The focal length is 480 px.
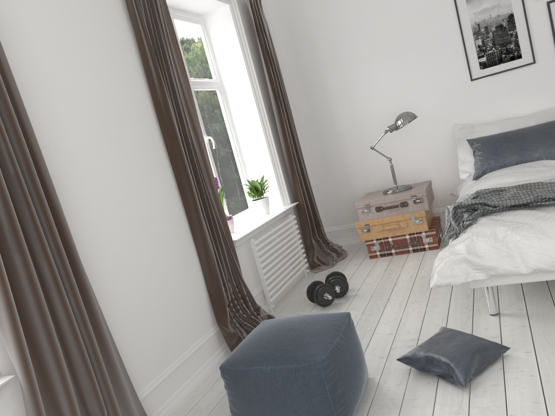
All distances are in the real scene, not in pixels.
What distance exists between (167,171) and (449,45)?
120 inches

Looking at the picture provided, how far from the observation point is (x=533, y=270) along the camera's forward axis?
248 cm

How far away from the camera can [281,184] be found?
4642mm

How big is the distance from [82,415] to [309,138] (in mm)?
3799

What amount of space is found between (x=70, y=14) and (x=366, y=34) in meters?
3.06

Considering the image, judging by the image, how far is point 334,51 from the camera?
494 cm

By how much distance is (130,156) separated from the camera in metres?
2.78

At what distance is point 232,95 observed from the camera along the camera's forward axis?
4582 millimetres

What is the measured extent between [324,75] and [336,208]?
1.43 metres

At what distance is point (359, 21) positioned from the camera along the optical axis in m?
4.78

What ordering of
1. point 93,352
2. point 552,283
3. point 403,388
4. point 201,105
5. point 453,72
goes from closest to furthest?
point 93,352
point 403,388
point 552,283
point 201,105
point 453,72

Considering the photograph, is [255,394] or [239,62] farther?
[239,62]

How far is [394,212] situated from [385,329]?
5.28 ft

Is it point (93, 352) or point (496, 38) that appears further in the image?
point (496, 38)

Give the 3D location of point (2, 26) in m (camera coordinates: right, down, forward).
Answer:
(-1.25, -0.82, 2.18)

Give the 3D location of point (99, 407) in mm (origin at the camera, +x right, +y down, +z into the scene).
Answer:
(-755, 847, 2039)

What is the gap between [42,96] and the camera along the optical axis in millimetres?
2305

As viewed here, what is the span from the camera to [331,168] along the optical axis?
523cm

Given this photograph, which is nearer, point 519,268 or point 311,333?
point 311,333

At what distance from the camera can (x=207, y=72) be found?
4.46 meters

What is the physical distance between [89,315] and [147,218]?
781 mm

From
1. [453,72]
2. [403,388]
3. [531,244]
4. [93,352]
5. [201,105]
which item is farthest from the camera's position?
[453,72]

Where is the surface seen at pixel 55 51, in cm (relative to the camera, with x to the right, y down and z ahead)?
(-112, -79, 242)
